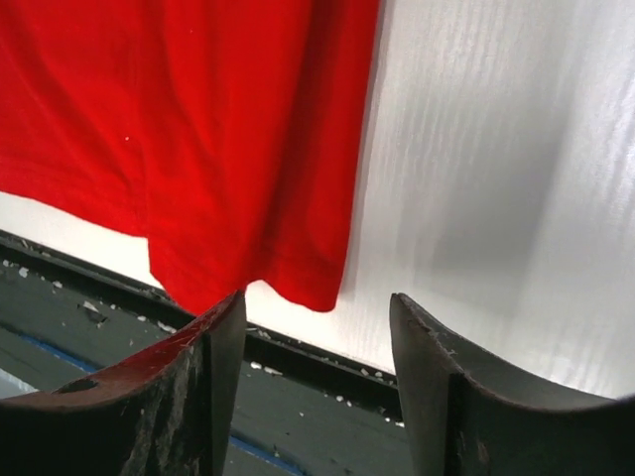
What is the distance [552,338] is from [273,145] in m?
0.115

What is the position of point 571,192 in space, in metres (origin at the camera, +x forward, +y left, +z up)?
(0.121, -0.073, 0.013)

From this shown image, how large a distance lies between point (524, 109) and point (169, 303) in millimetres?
196

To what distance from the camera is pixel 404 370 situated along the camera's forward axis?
4.81 inches

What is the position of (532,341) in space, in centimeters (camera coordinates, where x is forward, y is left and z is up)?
(14.4, -7.4, -3.5)

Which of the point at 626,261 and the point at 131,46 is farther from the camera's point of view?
the point at 131,46

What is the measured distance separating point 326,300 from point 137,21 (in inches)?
5.12

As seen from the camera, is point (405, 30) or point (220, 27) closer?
point (405, 30)

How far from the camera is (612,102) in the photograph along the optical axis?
0.355ft

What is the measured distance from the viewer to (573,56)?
108 mm

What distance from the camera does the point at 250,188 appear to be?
159 mm

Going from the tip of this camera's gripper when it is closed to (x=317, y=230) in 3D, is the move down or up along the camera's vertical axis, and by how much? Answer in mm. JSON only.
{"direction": "up", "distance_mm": 24}

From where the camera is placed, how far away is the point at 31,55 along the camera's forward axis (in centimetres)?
19.9

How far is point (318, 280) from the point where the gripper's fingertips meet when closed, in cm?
2.2

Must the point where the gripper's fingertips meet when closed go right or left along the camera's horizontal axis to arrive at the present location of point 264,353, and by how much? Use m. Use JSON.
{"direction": "left", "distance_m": 0.026}

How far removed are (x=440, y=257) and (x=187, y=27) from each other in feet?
0.400

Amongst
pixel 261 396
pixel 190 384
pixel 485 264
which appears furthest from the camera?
pixel 261 396

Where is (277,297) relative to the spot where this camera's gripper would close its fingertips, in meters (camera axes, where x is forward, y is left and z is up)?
(0.043, 0.018, -0.005)

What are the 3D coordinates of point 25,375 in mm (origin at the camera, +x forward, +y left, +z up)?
(343, 232, -109)

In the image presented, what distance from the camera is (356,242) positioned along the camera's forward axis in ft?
0.529

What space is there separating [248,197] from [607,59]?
0.117m

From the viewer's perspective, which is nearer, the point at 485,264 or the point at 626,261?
the point at 626,261

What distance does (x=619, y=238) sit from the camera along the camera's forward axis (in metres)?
0.119

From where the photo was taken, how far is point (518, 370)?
83 mm

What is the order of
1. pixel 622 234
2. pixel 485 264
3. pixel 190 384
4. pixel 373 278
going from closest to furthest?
pixel 190 384 → pixel 622 234 → pixel 485 264 → pixel 373 278

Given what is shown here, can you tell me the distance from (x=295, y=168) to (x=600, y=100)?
0.096m

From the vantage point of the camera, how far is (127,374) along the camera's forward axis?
79 millimetres
